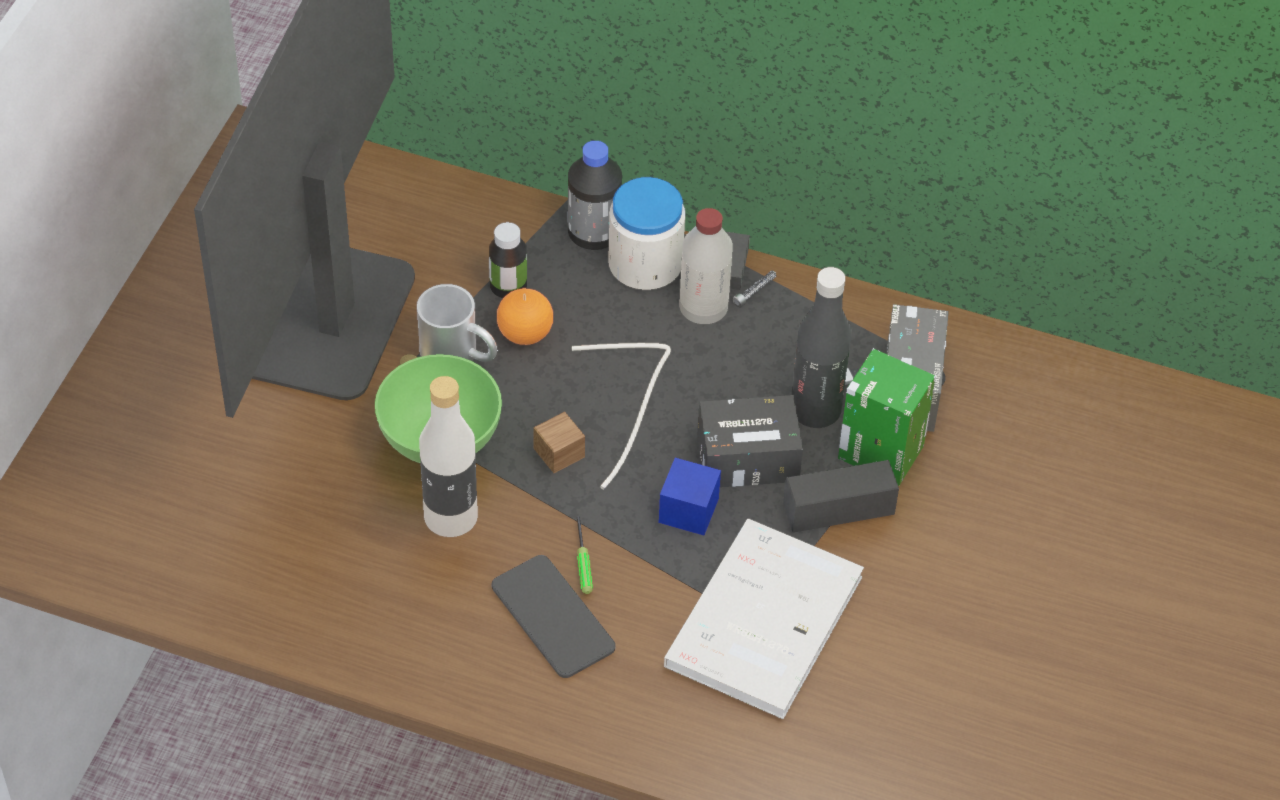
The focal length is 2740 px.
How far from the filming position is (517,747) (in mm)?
2896

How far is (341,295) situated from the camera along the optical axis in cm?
319.1

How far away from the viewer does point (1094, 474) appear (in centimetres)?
313.7

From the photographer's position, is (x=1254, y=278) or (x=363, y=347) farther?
(x=1254, y=278)

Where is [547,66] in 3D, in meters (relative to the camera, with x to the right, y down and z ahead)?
(-0.122, -0.439, 3.610)

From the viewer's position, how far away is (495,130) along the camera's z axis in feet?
12.277

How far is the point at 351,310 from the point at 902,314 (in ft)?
2.132

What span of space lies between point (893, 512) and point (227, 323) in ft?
2.547

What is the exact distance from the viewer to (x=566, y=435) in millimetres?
3099

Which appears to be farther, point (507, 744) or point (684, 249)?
point (684, 249)

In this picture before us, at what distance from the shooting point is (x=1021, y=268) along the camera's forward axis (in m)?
3.587

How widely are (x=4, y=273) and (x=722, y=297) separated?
83.1cm

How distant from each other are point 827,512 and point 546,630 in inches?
13.54

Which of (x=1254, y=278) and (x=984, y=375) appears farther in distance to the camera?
(x=1254, y=278)

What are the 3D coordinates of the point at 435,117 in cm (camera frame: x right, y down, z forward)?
(-28.1, -38.8, 376.5)

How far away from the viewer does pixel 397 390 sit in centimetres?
314.2

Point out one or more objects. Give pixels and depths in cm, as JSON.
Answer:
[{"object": "block", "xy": [689, 496], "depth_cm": 303.6}, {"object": "box", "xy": [750, 439], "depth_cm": 307.6}]

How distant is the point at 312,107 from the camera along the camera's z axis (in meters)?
2.999
